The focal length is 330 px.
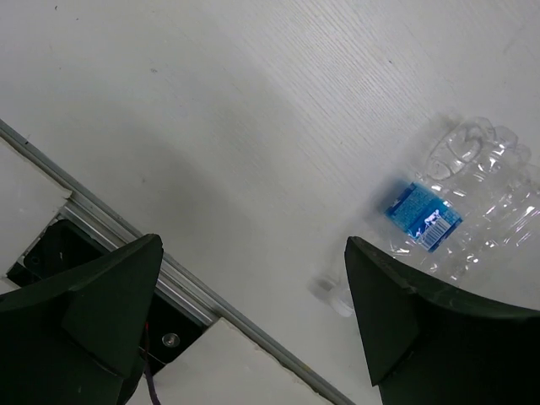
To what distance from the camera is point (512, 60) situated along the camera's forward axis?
309 mm

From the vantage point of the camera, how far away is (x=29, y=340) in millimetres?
68

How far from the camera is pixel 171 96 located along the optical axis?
0.309m

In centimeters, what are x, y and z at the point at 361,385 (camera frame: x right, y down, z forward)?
(12.7, 23.3, 42.6)

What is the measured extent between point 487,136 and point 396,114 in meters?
0.098

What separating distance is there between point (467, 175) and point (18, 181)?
453 millimetres

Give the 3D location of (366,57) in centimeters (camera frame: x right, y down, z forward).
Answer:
(9.5, -13.7, 30.5)

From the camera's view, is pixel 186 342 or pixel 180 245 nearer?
pixel 180 245

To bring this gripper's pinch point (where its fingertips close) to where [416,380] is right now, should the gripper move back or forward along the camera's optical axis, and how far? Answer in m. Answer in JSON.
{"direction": "back", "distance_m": 0.069}

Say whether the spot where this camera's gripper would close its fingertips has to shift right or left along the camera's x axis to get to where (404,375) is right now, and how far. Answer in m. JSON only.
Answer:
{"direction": "right", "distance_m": 0.043}

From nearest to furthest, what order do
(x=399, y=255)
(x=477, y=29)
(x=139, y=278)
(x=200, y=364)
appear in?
(x=139, y=278) → (x=477, y=29) → (x=399, y=255) → (x=200, y=364)

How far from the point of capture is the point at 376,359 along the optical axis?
4.28 inches

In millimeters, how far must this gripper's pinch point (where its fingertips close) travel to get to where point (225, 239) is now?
210

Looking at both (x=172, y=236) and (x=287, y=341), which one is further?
(x=287, y=341)

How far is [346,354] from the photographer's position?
16.14 inches

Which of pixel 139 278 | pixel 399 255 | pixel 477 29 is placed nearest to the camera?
pixel 139 278

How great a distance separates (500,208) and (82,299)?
0.404 metres

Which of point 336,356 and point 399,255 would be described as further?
point 336,356

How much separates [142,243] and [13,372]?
0.226ft

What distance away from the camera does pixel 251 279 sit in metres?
0.372

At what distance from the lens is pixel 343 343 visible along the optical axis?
0.405 meters

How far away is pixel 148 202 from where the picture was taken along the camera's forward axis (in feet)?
1.116

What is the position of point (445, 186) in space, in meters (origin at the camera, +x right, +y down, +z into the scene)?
(0.191, -0.020, 0.344)

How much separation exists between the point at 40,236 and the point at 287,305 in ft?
0.909

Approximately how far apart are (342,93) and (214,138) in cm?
12.9

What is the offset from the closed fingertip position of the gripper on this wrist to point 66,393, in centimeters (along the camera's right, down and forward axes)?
(-4.4, 3.0, -6.8)

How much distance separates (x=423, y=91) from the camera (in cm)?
31.5
